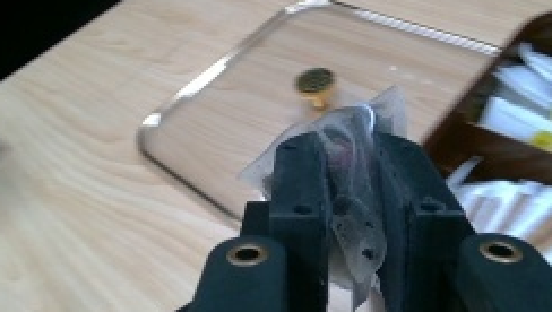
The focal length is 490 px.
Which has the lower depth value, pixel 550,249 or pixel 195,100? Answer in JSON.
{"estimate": "pixel 550,249"}
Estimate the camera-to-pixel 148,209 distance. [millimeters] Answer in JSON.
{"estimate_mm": 380}
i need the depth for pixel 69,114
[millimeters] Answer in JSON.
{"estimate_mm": 491}
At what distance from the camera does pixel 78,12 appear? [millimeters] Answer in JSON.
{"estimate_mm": 1083}
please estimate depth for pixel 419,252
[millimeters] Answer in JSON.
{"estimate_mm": 76}
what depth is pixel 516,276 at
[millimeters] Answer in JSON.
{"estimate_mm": 62}
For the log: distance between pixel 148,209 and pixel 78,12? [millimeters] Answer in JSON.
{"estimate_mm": 854}
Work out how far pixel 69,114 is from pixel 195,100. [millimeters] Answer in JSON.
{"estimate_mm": 134}
